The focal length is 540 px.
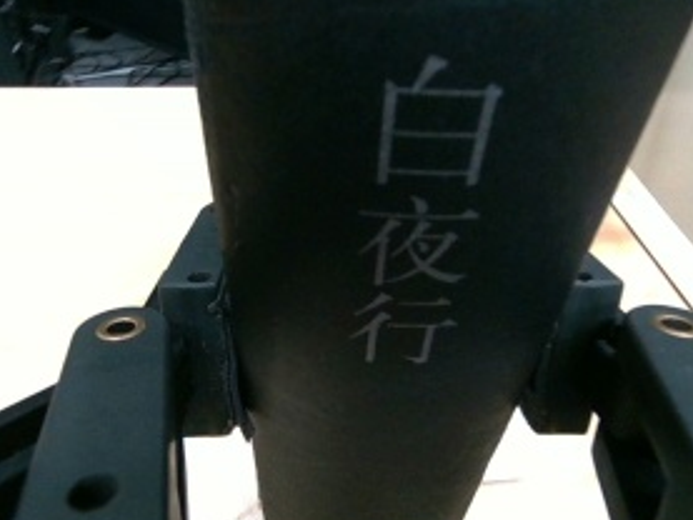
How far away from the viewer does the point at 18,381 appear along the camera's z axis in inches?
6.49

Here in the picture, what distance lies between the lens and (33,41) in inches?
55.00

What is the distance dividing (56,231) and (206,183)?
67 mm

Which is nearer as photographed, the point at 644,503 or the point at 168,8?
the point at 644,503

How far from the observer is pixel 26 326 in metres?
0.180

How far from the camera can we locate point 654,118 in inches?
9.42

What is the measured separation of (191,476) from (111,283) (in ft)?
0.274

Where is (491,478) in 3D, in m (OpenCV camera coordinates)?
(0.042, 0.063, 0.158)

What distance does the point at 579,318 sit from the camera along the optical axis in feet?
0.266

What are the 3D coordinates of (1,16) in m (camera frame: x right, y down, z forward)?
(-0.806, -0.570, 1.214)

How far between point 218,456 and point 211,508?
0.049 feet

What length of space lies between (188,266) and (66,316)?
0.126 m

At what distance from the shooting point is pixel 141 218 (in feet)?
0.741

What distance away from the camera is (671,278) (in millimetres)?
228

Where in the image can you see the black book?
[399,238]

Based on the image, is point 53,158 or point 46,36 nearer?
point 53,158

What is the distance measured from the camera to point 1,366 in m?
0.168

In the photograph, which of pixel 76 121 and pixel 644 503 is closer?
pixel 644 503
